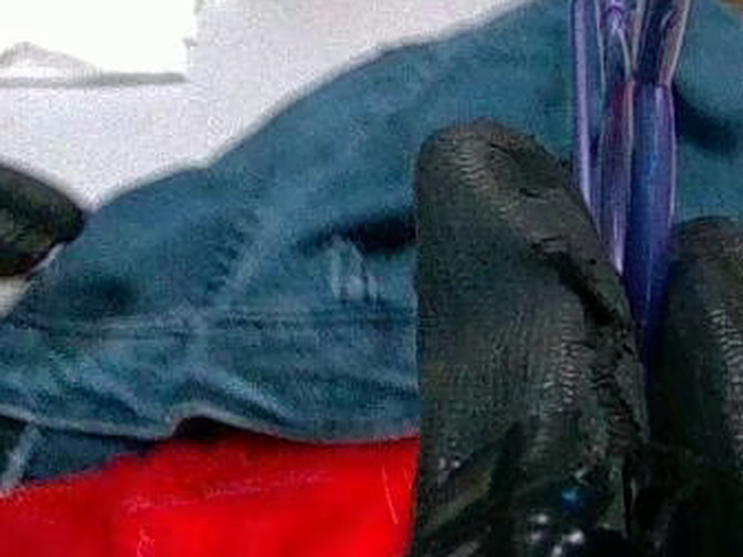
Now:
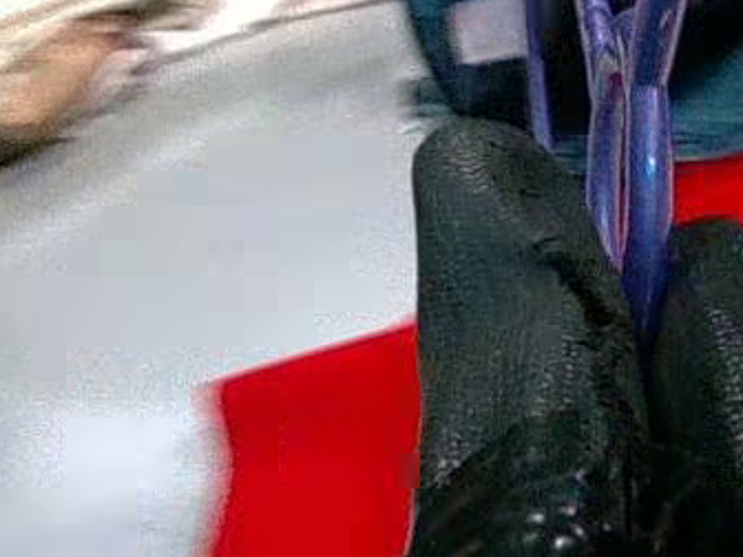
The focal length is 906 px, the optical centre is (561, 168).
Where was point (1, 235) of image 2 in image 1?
out of view
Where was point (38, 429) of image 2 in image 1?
out of view
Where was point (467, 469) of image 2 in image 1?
on the gripper
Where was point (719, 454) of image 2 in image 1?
on the gripper
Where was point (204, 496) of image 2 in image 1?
out of view
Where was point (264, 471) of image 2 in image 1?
out of view
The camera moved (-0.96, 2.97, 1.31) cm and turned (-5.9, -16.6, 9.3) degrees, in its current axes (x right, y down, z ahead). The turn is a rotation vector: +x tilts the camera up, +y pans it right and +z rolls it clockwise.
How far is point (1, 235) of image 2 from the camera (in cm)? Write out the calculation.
In image 1: out of view, so can't triangulate
Depth: about 40.8 cm
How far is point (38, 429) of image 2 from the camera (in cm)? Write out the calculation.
In image 1: out of view, so can't triangulate
Depth: about 29.4 cm
